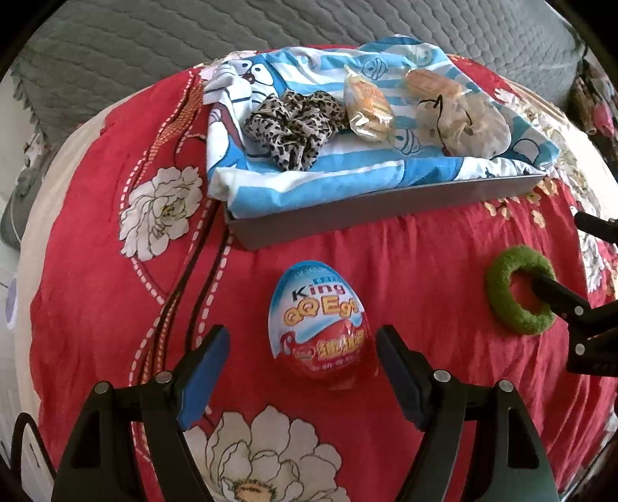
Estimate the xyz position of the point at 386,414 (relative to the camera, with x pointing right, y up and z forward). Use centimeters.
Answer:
(4.9, -9.2, 11.9)

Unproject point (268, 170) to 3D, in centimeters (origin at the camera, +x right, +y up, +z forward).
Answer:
(-2.9, 7.4, 17.7)

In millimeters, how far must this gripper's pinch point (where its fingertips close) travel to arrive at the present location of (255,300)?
39

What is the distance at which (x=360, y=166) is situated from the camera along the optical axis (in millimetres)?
181

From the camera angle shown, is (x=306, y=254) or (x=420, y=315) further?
(x=306, y=254)

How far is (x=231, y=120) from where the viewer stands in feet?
0.525

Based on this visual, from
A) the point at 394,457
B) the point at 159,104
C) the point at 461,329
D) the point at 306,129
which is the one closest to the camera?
the point at 394,457

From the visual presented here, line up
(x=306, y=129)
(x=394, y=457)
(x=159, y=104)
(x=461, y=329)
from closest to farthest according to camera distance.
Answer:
1. (x=394, y=457)
2. (x=461, y=329)
3. (x=306, y=129)
4. (x=159, y=104)

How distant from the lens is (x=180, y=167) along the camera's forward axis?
0.189m

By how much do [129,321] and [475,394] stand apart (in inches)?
7.99

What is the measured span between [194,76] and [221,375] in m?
0.396

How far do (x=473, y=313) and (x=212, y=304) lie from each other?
17.8 centimetres

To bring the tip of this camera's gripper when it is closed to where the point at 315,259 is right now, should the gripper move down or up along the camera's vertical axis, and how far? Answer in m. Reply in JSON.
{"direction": "up", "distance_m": 0.038}

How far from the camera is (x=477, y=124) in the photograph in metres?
0.139

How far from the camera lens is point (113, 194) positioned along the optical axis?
0.567 ft

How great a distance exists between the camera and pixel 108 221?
16.2cm

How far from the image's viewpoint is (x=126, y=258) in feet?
0.501

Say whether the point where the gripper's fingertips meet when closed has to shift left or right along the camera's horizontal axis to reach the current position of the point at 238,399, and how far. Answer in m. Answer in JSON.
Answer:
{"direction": "left", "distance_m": 0.041}

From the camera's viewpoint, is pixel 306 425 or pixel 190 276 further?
pixel 190 276

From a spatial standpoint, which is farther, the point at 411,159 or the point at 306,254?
the point at 306,254

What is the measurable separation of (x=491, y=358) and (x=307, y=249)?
157 mm

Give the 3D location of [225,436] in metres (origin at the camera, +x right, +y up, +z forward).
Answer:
(-0.049, -0.106, 0.114)

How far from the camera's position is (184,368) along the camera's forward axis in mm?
76

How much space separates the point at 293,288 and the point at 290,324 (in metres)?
0.018

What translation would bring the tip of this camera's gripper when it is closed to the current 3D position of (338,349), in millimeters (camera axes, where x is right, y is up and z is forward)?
(15, -4, -27)

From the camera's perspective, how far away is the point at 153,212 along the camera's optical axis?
0.168m

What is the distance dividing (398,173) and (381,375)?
12.0 cm
